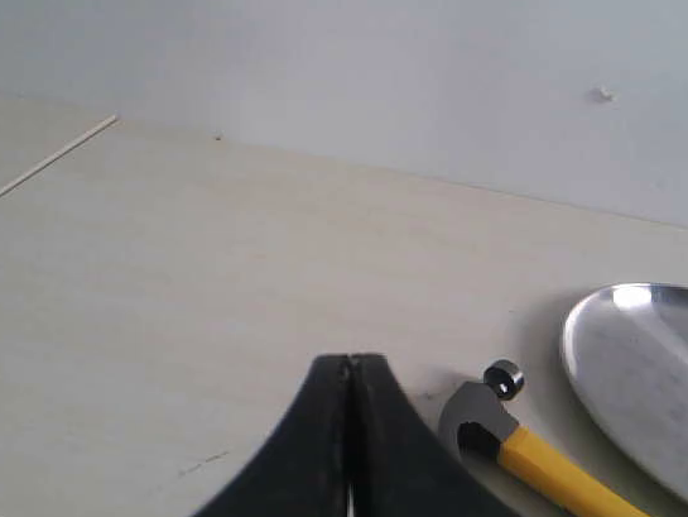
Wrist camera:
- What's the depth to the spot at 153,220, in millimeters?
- 553 millimeters
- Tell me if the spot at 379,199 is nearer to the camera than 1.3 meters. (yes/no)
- Yes
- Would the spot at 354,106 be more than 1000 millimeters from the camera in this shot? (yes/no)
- No
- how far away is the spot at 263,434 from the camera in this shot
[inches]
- 14.2 inches
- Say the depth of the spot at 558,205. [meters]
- 0.685 meters
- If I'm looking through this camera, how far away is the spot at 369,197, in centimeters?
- 64.4 centimeters
